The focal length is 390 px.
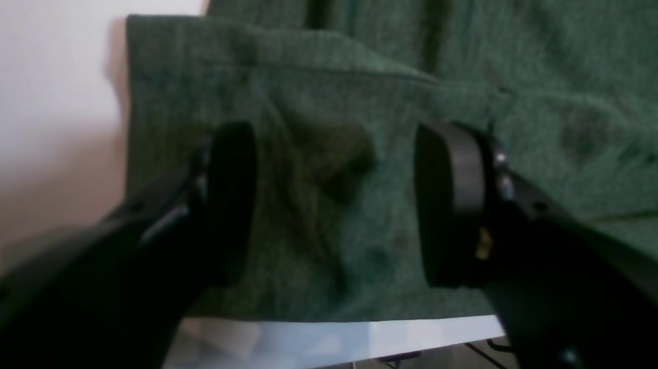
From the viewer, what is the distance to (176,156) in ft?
0.398

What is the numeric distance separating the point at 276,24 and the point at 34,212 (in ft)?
0.309

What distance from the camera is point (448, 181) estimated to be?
0.082 meters

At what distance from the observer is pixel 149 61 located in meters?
0.111

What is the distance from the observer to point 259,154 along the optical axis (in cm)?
12.5

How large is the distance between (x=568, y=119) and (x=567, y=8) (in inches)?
1.65

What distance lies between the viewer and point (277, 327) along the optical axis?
0.453 feet

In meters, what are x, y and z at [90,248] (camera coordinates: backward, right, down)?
(-0.064, -0.038, 0.010)

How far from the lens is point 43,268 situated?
0.059 m

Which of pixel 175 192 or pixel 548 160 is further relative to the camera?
pixel 548 160

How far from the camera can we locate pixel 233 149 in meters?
0.094

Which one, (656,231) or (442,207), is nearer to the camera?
(442,207)

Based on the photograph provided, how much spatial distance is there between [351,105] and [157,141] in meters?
0.061

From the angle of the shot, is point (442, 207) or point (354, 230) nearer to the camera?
point (442, 207)

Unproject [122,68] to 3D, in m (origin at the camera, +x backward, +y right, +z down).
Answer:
(-0.118, -0.062, -0.035)

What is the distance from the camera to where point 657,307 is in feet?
0.167

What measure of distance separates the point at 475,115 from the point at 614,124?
0.058 m

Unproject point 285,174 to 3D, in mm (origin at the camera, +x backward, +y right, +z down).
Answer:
(-127, -14, -3)

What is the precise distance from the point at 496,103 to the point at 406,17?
4.3 centimetres

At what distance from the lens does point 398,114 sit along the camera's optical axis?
0.128 m
